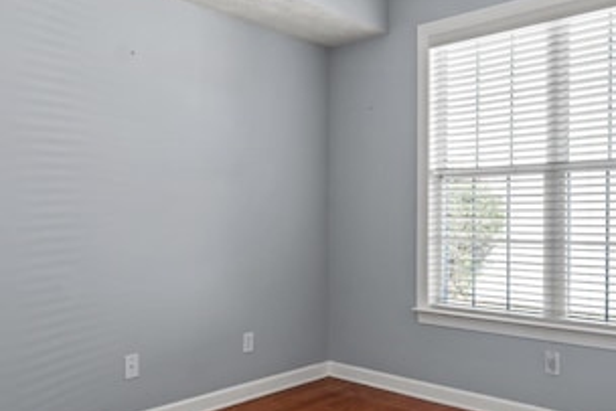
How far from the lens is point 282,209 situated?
4.36 meters

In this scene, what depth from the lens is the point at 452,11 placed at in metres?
3.89

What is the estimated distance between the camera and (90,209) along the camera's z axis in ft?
11.0

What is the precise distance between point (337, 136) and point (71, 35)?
201 centimetres

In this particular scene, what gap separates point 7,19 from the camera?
3.01 meters

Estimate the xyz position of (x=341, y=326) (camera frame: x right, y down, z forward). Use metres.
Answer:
(0.27, 0.91, 4.60)

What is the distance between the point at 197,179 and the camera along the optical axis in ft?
12.7

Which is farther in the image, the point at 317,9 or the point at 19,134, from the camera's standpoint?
the point at 317,9

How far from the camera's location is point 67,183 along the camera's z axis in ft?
10.6

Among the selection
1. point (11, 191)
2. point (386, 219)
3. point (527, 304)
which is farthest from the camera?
point (386, 219)

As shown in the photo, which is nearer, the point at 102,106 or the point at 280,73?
the point at 102,106

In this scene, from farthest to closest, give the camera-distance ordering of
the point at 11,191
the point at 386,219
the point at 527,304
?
the point at 386,219
the point at 527,304
the point at 11,191

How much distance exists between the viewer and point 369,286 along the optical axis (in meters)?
4.42

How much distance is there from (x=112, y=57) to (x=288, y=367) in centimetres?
238

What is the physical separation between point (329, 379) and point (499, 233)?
1724mm

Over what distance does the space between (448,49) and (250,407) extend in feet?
8.72

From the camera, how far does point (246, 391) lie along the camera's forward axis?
161 inches

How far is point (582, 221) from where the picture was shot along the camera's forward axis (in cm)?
332

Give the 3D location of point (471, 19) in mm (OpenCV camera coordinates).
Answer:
(1044, -1186, 3784)

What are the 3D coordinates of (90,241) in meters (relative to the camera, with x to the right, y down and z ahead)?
(-1.14, 0.19, 3.34)

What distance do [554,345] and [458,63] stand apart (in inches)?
73.1

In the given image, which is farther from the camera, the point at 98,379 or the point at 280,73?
the point at 280,73

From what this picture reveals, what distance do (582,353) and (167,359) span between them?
7.80 feet
